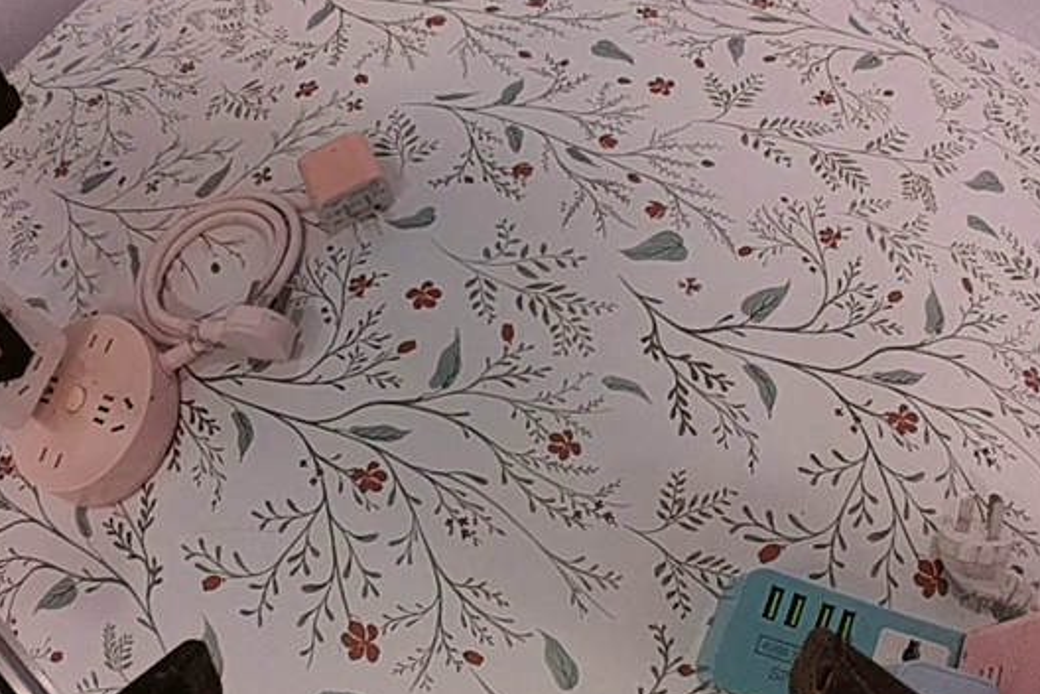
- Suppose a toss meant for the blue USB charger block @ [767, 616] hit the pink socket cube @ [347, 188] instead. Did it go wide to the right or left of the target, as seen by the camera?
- Left.
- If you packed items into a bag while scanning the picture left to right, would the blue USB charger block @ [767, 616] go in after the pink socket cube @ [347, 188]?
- Yes.
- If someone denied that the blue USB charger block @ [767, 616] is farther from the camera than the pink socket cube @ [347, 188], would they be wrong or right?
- Right.
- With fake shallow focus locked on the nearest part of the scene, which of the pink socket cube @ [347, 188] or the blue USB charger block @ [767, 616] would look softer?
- The pink socket cube.
